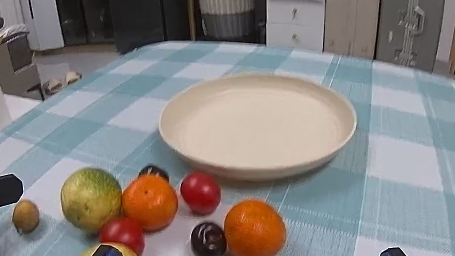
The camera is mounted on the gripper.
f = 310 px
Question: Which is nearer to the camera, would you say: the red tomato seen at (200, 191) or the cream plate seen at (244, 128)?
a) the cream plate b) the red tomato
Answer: b)

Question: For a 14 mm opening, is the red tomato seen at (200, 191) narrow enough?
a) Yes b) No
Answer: b)

